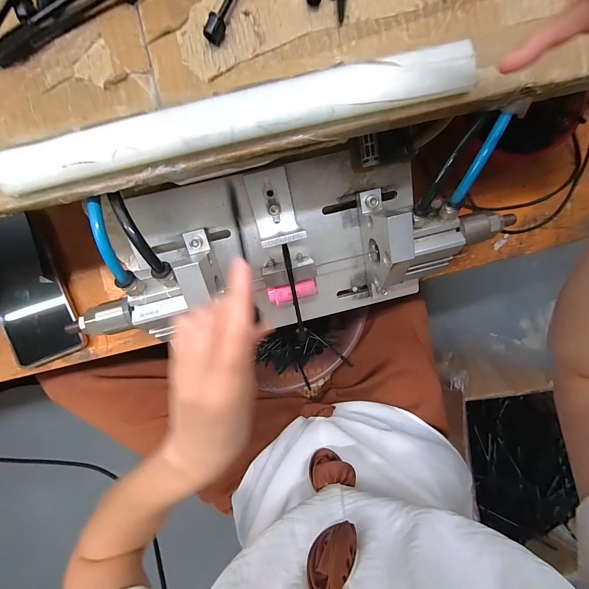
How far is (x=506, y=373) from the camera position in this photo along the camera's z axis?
2.143 feet

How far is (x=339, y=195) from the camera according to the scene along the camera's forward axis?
0.881ft

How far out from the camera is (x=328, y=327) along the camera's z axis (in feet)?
1.809

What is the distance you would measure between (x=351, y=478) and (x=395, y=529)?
8.5cm

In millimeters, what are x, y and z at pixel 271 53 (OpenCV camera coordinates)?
(-14, -152, 174)

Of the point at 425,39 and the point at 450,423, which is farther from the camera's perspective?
the point at 450,423

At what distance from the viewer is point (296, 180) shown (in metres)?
0.259

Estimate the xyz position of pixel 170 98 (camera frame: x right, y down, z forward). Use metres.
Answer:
(-0.079, -0.125, 0.176)

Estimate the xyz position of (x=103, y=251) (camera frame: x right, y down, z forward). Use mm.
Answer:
(-131, -30, 191)

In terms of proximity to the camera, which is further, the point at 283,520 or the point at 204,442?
the point at 283,520

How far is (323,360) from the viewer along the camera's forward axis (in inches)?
22.28

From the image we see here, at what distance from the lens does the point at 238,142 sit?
6.83 inches

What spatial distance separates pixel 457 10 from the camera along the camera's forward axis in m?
0.172

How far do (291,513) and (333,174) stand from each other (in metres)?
0.318

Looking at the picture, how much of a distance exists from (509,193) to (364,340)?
29.2 centimetres

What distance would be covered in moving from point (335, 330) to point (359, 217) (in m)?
0.319

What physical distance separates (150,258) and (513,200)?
0.388 m

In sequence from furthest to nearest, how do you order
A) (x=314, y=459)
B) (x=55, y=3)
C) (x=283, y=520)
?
(x=314, y=459) > (x=283, y=520) > (x=55, y=3)

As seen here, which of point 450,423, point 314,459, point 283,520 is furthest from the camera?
point 450,423

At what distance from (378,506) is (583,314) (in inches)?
8.93

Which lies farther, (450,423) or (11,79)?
(450,423)

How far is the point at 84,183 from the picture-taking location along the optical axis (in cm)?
17.5

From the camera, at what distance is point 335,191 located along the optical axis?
268mm
